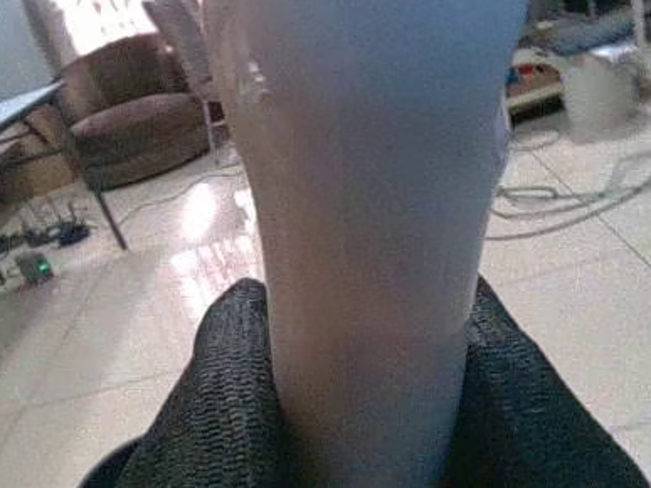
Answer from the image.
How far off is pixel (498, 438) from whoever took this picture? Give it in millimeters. 67 millimeters
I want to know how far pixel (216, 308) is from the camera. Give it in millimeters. 78 millimeters
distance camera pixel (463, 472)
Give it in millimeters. 72 millimeters
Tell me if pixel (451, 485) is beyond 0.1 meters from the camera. No
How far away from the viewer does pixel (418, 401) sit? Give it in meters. 0.064 meters
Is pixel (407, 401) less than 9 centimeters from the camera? Yes
